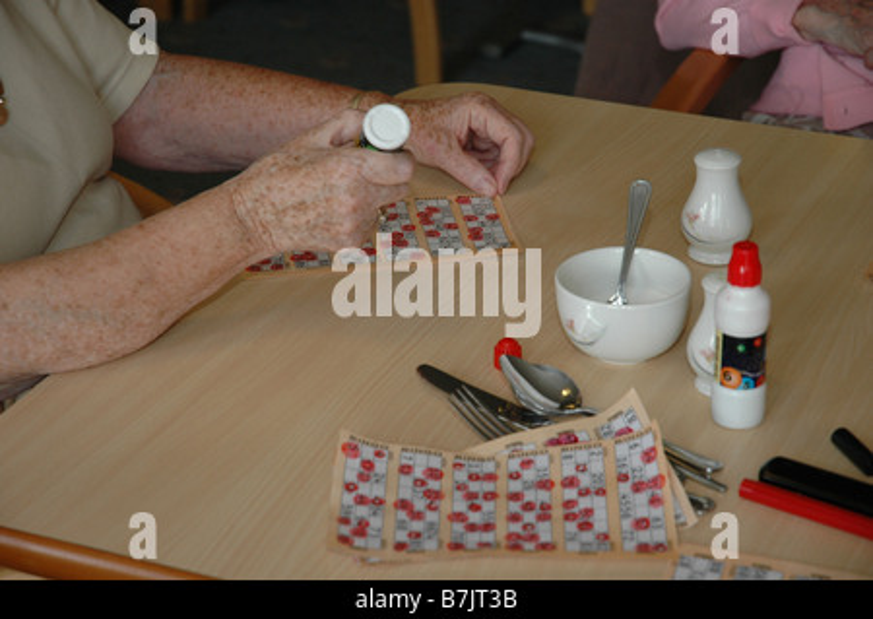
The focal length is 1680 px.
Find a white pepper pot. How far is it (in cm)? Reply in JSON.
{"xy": [716, 208], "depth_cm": 121.6}
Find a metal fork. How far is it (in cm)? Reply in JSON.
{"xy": [509, 427], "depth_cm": 106.8}
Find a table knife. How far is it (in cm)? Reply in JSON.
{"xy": [485, 398], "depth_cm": 109.0}
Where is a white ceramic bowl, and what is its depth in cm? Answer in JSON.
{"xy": [631, 319], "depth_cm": 108.3}
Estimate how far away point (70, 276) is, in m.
1.142
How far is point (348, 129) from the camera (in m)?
1.182
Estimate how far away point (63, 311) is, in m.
1.135
